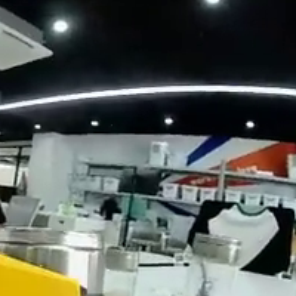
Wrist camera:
the spot at (126,89) depth:
4.2 meters
the spot at (98,286) depth:
0.1 meters
camera proximity the spot at (234,67) vs the spot at (93,21):
the spot at (93,21)
the spot at (284,70) z distance from camera:
3.8 meters
the spot at (64,39) z distance from camera:
3.7 meters
estimated 3D distance, the spot at (98,286) to the spot at (234,67):
4.2 meters
distance camera to the spot at (133,15):
3.3 meters
